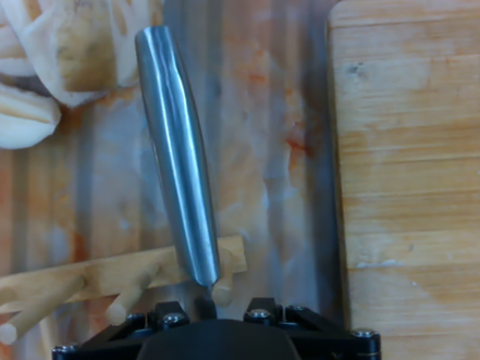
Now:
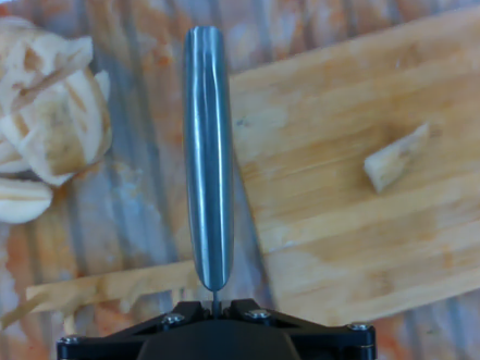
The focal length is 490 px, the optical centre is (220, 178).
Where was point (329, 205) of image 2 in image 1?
[460, 218]
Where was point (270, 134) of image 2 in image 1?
[395, 95]
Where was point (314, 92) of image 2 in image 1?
[474, 47]
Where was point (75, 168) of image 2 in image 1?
[99, 84]
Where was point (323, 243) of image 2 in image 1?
[439, 272]
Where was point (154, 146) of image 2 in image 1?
[217, 80]
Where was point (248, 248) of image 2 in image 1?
[322, 255]
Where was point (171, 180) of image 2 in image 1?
[232, 134]
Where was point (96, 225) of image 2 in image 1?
[113, 176]
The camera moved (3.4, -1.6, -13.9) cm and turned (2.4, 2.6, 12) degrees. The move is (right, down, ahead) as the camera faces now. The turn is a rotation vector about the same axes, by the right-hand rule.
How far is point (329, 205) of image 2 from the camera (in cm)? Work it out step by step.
Same point in image 1: (460, 218)
Lens distortion: small
With the camera's turn undone = (460, 218) rotated by (-2.4, -2.6, -12) degrees = (439, 190)
Shift in x = 439 - 329 = 110 px
Pixels from centre = 439 - 220 = 219 px
Depth = (focal length × move right - pixels from centre × move ahead) / shift = (490 × 3.4 - 219 × (-13.9)) / 110 = (1666 - (-3044.1)) / 110 = 4710.1 / 110 = 42.8 cm
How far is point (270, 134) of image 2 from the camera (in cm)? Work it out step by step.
Same point in image 1: (395, 95)
Lens distortion: small
With the camera's turn undone = (395, 95) rotated by (-2.4, -2.6, -12) degrees = (351, 85)
Shift in x = 351 - 270 = 81 px
Pixels from centre = 351 - 220 = 131 px
Depth = (focal length × move right - pixels from centre × move ahead) / shift = (490 × 3.4 - 131 × (-13.9)) / 81 = (1666 - (-1820.9)) / 81 = 3486.9 / 81 = 43.0 cm
